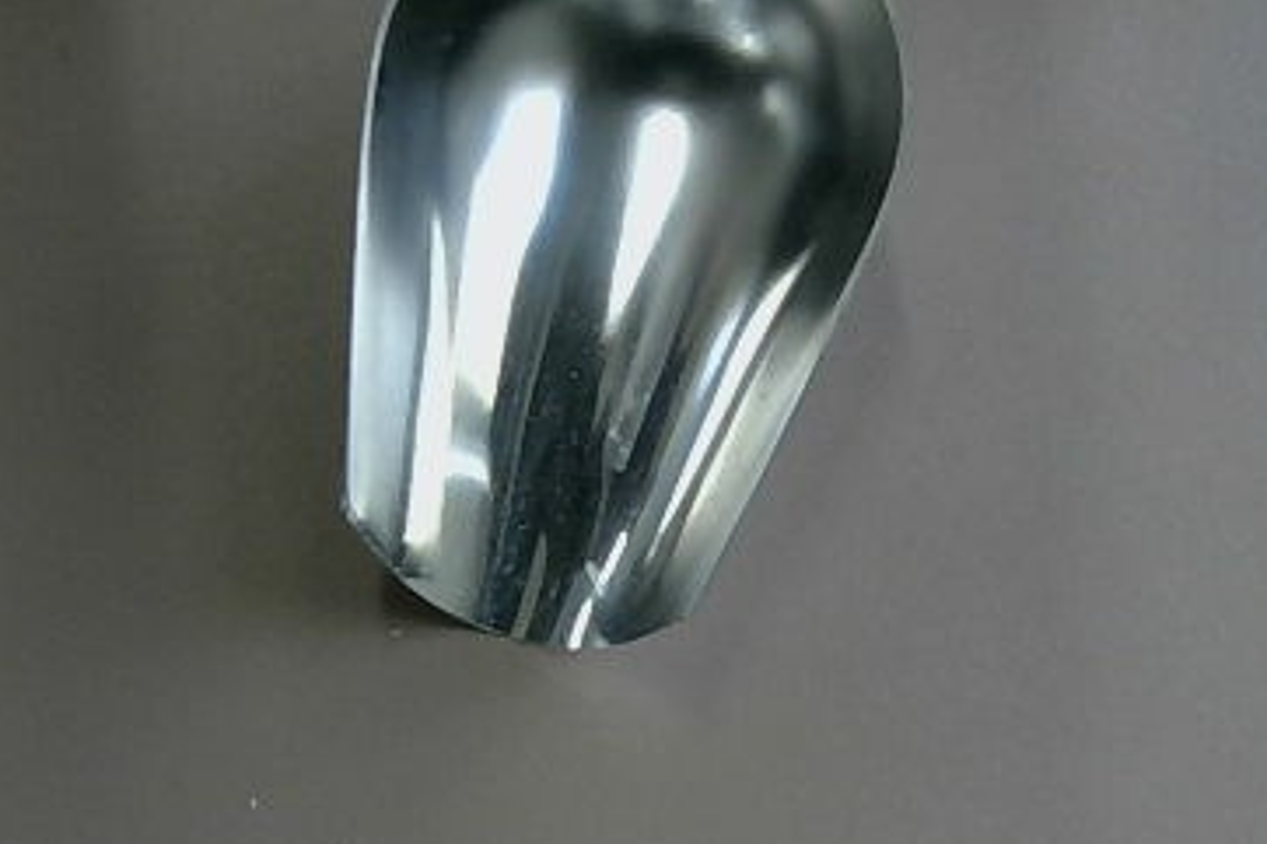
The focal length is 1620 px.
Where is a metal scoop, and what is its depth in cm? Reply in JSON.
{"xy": [635, 106], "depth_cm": 30.6}
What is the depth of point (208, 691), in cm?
32.0
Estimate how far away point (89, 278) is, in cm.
32.8
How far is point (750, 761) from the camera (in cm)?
32.1
